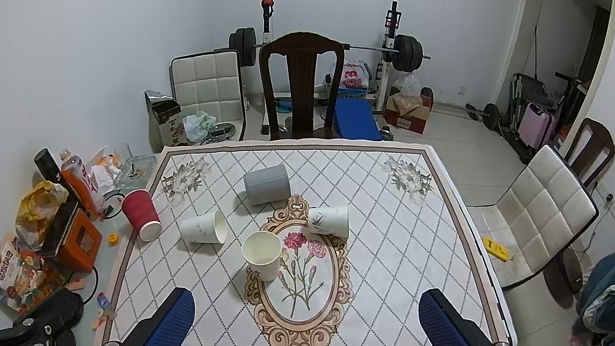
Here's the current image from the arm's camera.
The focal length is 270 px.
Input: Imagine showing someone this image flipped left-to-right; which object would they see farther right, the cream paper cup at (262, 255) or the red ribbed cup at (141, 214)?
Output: the red ribbed cup
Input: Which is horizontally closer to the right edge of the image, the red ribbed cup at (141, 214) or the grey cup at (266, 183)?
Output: the grey cup
